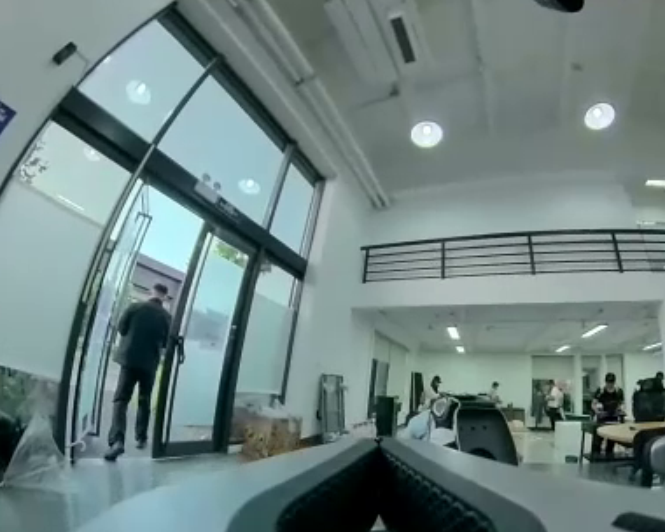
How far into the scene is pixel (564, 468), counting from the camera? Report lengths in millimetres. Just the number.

1911

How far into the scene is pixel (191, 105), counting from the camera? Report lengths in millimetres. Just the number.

2689

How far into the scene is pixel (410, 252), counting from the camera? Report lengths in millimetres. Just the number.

4744

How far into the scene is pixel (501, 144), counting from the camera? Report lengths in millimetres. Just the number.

4477

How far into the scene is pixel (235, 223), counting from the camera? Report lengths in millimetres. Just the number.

3004

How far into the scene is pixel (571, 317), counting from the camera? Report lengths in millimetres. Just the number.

3569

